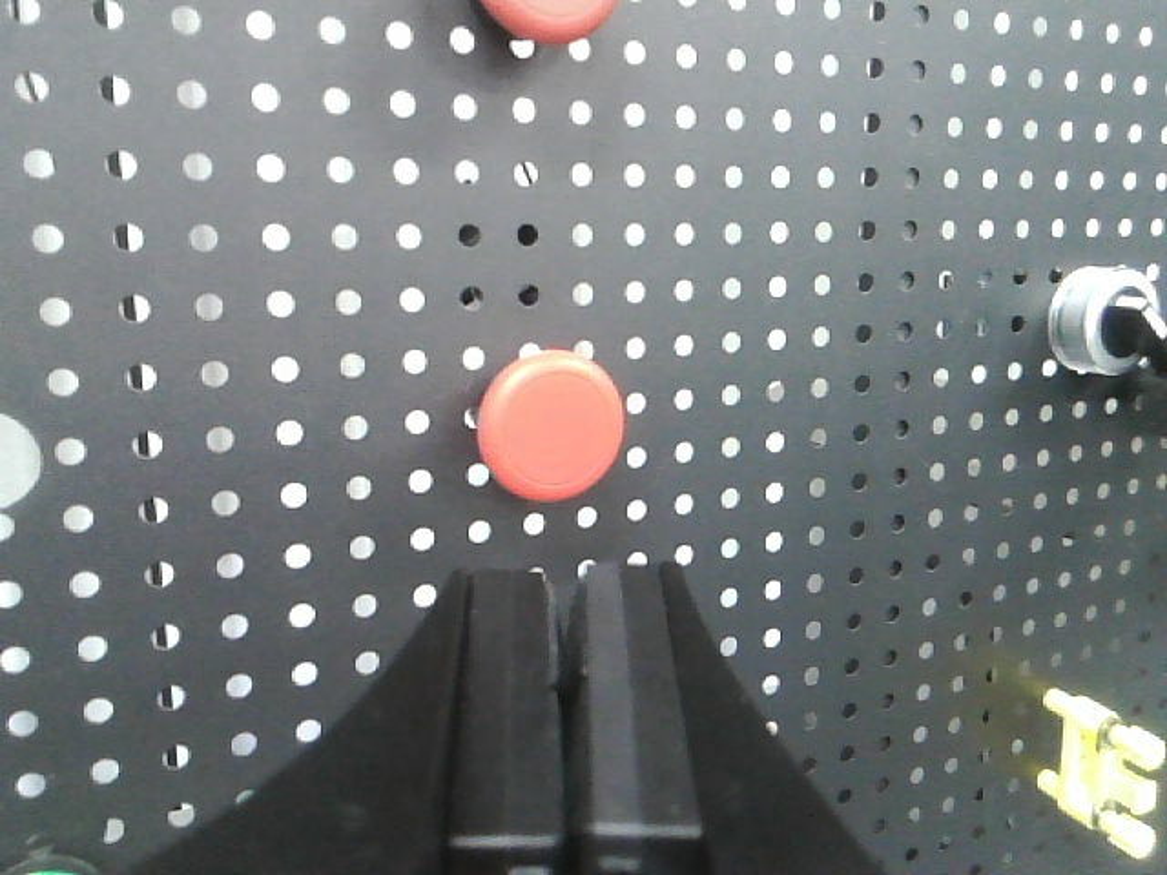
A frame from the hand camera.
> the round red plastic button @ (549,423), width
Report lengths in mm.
about 39 mm
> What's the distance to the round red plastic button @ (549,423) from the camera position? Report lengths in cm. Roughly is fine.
about 23 cm
